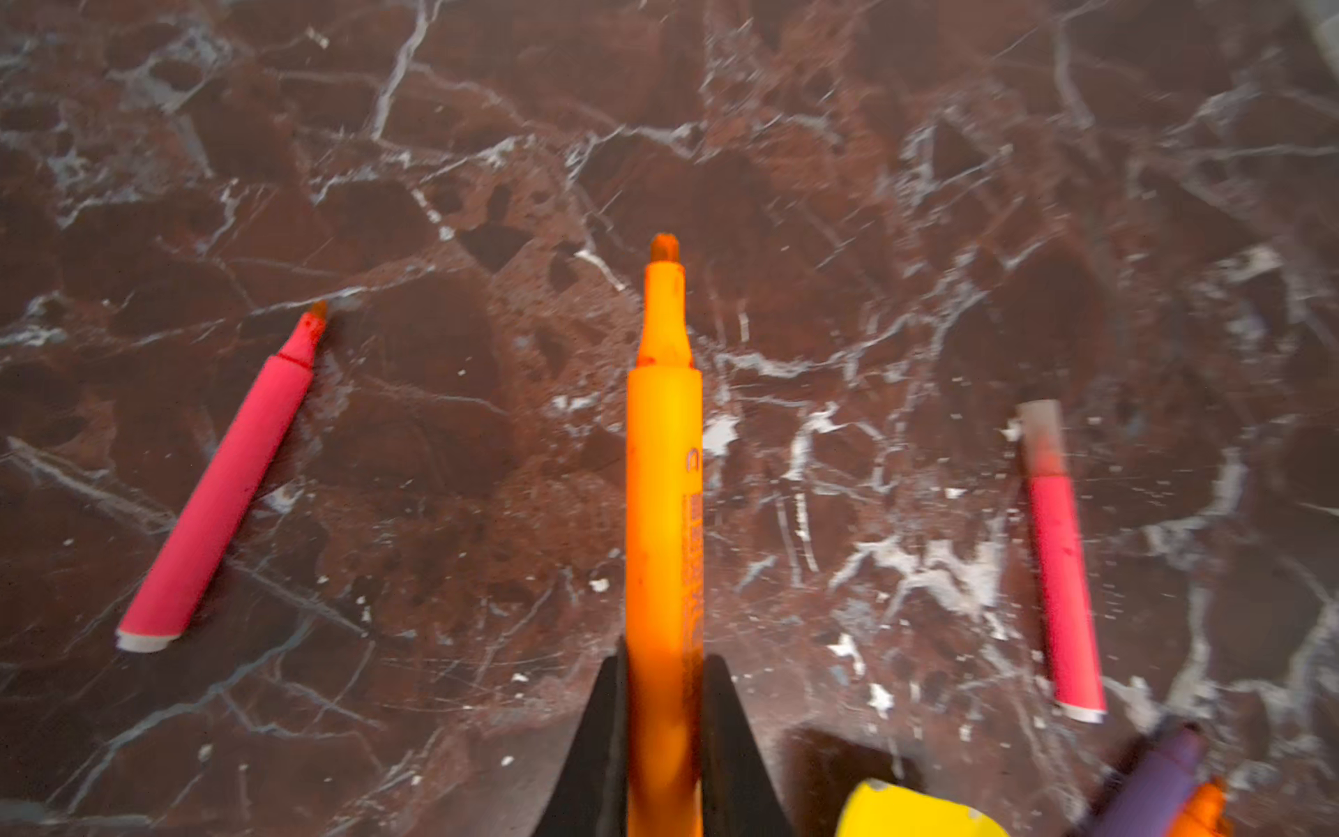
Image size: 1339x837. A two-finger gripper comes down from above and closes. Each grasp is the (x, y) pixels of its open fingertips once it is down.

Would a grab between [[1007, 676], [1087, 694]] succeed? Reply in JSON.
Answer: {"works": false, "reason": "off_balance"}

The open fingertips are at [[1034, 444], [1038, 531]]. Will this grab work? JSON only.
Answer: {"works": false, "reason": "too_narrow"}

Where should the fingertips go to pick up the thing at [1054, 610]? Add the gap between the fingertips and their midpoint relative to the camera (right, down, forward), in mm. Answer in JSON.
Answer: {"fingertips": [[1000, 536], [1084, 538]], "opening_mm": 47, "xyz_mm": [181, 54, 226]}

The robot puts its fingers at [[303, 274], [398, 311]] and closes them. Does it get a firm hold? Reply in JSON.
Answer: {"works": false, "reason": "misses"}

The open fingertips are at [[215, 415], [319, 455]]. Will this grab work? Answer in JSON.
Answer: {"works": true}

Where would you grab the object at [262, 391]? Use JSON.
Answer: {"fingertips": [[205, 446], [301, 478]]}

